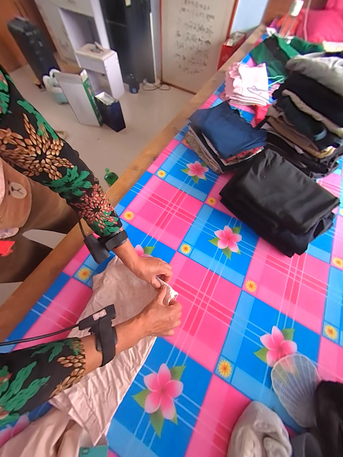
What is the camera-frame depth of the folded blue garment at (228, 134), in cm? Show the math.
Edges: (189, 118), (264, 144)
Actual size parallel to the image plane: about 35.8 cm
Size in pixels = sqrt((264 - 189)^2 + (144 - 118)^2) = 79 px
Focal length: about 140 px
Distance = focal length * actual size / size in pixels = 140 * 35.8 / 79 = 63.4 cm
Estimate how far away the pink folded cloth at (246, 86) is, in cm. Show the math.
Edges: (224, 84), (268, 84)
Actual size parallel to the image plane: about 27.0 cm
Size in pixels = 268 - 224 = 44 px
Distance = focal length * actual size / size in pixels = 140 * 27.0 / 44 = 85.9 cm
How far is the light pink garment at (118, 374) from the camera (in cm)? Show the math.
Edges: (140, 279), (84, 435)
Actual size parallel to the image plane: about 45.3 cm
Size in pixels = sqrt((140 - 84)^2 + (435 - 279)^2) = 166 px
Distance = focal length * actual size / size in pixels = 140 * 45.3 / 166 = 38.2 cm
